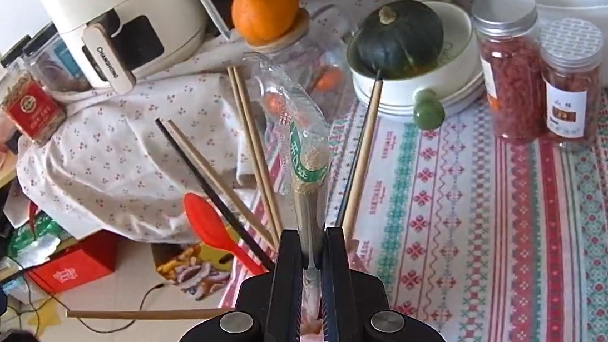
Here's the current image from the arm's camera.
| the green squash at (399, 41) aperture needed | 0.102m |
